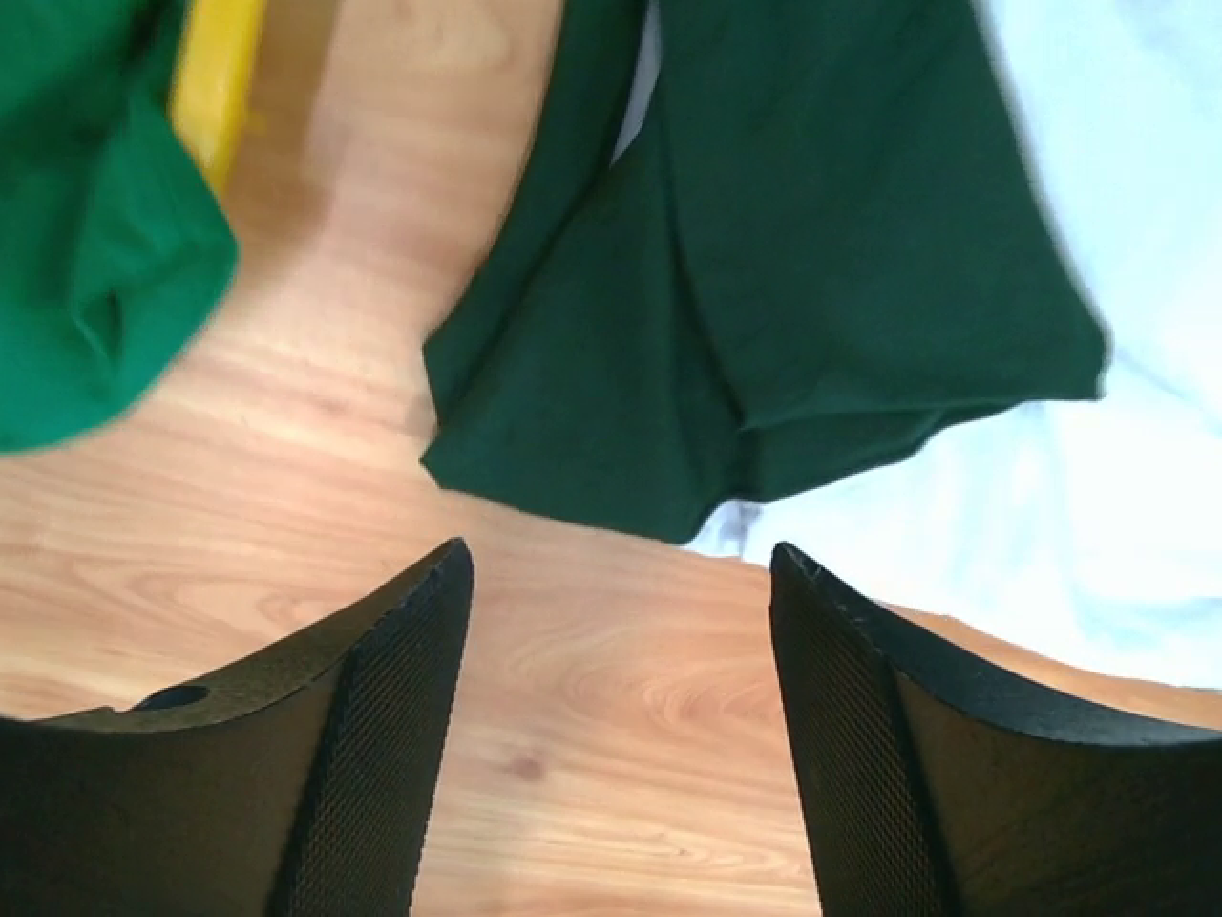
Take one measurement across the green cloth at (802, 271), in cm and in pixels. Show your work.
Real size: about 20.2 cm
Edges: (478, 271), (1064, 271)
Size in pixels = 1064 - 478 = 586 px
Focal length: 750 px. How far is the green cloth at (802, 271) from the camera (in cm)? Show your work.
Depth = focal length * real size / size in pixels = 750 * 20.2 / 586 = 25.9 cm
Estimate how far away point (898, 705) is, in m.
0.081
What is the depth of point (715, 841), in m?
0.369
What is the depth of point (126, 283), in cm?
15.8
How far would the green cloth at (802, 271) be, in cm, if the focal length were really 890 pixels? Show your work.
Depth = focal length * real size / size in pixels = 890 * 20.2 / 586 = 30.7 cm
